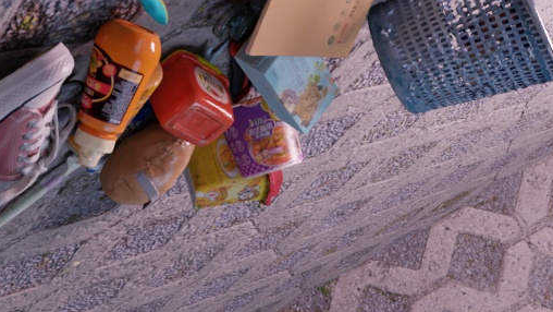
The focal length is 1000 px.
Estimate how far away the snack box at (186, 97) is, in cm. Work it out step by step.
Opposite edges: (191, 52), (191, 144)
True span ≈ 10.4 cm
Apparent span = 144 - 52 = 92 px
Distance = focal length × true span / apparent span = 1000 × 10.4 / 92 = 113.0 cm
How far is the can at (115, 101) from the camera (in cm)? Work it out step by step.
Opposite edges: (119, 63), (92, 167)
True span ≈ 11.6 cm
Apparent span = √((119 - 92)² + (167 - 63)²) = 107 px
Distance = focal length × true span / apparent span = 1000 × 11.6 / 107 = 108.4 cm
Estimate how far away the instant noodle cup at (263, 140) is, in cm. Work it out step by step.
Opposite edges: (246, 99), (278, 170)
True span ≈ 10.3 cm
Apparent span = √((278 - 246)² + (170 - 99)²) = 78 px
Distance = focal length × true span / apparent span = 1000 × 10.3 / 78 = 132.1 cm
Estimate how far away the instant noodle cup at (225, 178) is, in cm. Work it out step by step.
Opposite edges: (185, 174), (282, 174)
True span ≈ 13.8 cm
Apparent span = 282 - 185 = 97 px
Distance = focal length × true span / apparent span = 1000 × 13.8 / 97 = 142.3 cm
